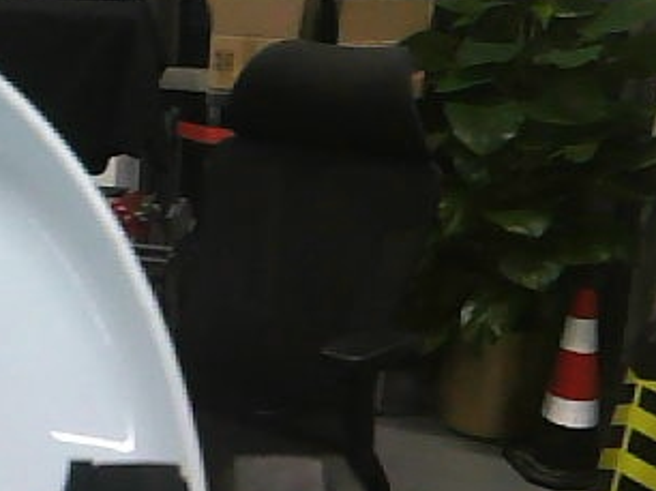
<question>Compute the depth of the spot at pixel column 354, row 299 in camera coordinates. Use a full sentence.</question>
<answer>As far as I can tell, the spot at pixel column 354, row 299 is 180 centimetres from the camera.</answer>
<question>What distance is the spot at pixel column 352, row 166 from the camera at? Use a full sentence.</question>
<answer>The scene depth at the spot at pixel column 352, row 166 is 183 centimetres.</answer>
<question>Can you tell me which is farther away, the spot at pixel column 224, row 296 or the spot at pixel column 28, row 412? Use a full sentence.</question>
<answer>Comparing how far the spot at pixel column 224, row 296 and the spot at pixel column 28, row 412 are from the camera, the farther is the spot at pixel column 224, row 296.</answer>
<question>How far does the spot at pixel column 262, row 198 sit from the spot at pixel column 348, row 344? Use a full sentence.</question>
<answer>The vector from the spot at pixel column 348, row 344 to the spot at pixel column 262, row 198 has a length of 40 centimetres.</answer>
